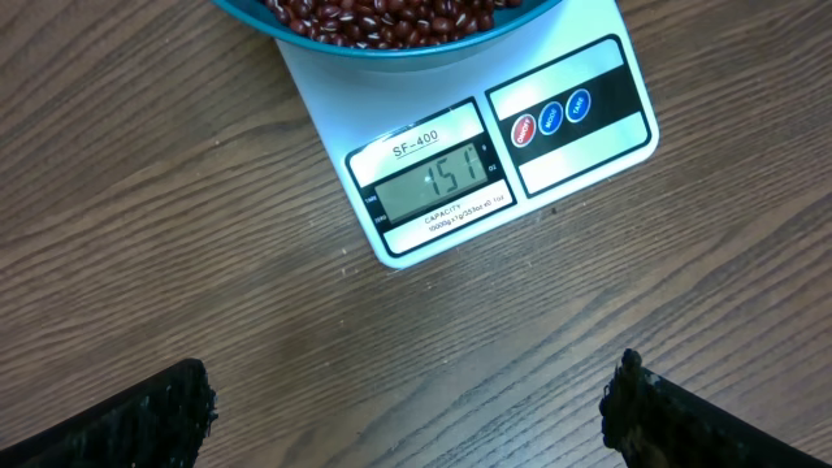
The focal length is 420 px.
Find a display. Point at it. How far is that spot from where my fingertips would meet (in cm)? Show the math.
Where the fingertips would meet: pixel (413, 384), depth ≈ 9.5 cm
Display: pixel (451, 173), depth ≈ 20.5 cm
Forward = object depth − fingertip depth = 20.5 − 9.5 = 11.0 cm
Right of the fingertips ≈ 1.7 cm
Down from the fingertips ≈ -6.4 cm
Total distance = √(forward² + right² + down²) = √(11.0² + 1.7² + (-6.4)²) = 12.8 cm
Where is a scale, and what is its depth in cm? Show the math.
Position in the image: (466, 141)
Opposite edges: (331, 160), (626, 29)
Span in pixels = √((626 − 331)² + (160 − 29)²) = 323 px
Real span ≈ 15.3 cm
Distance from the camera = focal length × real span / span in pixels = 420 × 15.3 / 323 = 19.9 cm
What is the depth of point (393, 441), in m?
0.230
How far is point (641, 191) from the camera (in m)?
0.223
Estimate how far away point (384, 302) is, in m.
0.226
